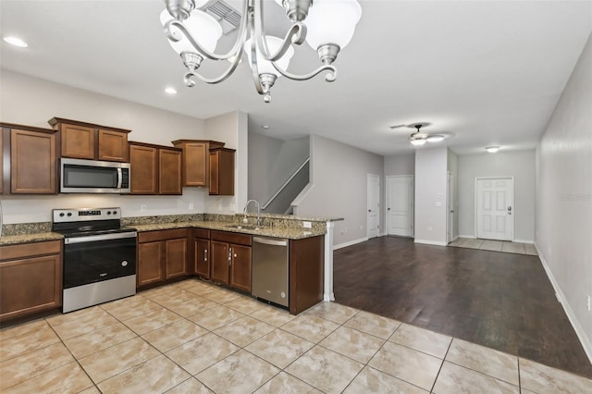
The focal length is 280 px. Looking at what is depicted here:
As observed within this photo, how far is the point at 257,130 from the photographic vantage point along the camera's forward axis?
603cm

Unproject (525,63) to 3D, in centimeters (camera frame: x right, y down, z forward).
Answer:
(234, -136, 284)

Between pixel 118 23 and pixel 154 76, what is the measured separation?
1.01 m

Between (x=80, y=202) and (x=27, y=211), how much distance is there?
0.51 m

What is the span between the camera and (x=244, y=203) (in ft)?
15.2

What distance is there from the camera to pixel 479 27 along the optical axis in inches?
88.3

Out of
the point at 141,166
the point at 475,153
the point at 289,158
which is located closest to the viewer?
the point at 141,166

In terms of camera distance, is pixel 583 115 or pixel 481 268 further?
pixel 481 268

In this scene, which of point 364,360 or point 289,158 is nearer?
point 364,360

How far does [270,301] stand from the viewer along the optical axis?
11.1ft

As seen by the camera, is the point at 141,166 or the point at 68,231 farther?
the point at 141,166

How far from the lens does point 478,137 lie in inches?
244

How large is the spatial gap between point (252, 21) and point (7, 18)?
2238 mm

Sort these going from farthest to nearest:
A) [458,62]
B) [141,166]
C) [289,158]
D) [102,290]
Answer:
[289,158] → [141,166] → [102,290] → [458,62]

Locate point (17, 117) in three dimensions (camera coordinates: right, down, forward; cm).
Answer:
(-313, -89, 313)

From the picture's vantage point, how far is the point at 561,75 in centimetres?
309

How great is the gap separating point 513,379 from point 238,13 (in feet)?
11.1

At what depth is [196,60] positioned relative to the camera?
72.0 inches

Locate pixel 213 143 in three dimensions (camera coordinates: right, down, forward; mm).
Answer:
(-1321, -849, 4453)

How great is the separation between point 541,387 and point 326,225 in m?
2.26

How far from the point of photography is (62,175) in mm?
3213

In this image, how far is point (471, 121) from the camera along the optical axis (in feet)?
16.3

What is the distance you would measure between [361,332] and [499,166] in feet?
26.2
